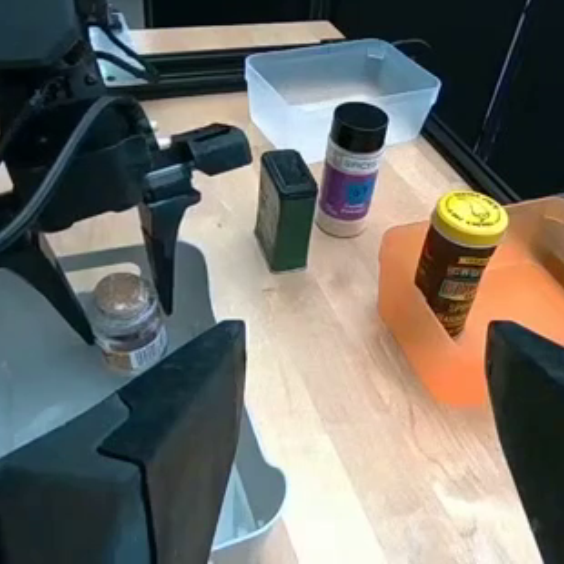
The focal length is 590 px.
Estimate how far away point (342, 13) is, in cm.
137.5
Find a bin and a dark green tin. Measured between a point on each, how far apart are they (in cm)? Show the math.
Bin: pixel (15, 401), depth ~ 36.5 cm
Dark green tin: pixel (284, 210), depth ~ 43.9 cm
Gap in the image plane ~ 20.6 cm
Depth gap = 43.9 - 36.5 = 7.4 cm
Total distance = sqrt(gap in the image plane**2 + depth gap**2) = sqrt(20.6**2 + 7.4**2) = 21.9 cm
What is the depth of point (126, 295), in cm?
33.1
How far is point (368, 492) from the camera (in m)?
0.35
